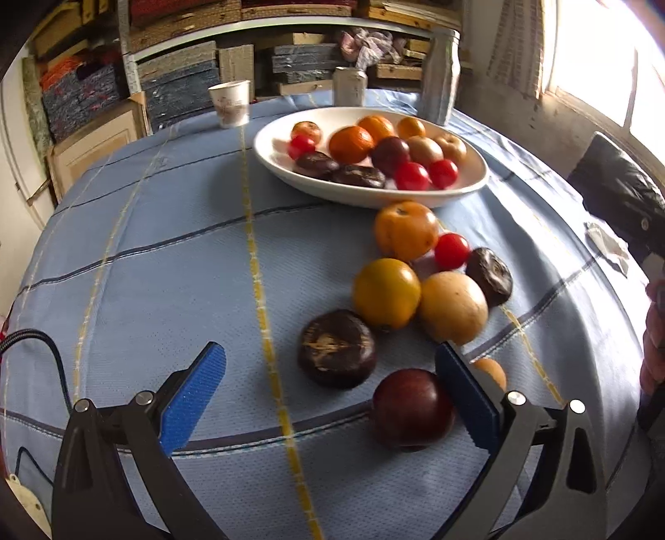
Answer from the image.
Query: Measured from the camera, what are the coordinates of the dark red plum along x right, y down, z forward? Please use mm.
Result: (32, 52, 85)
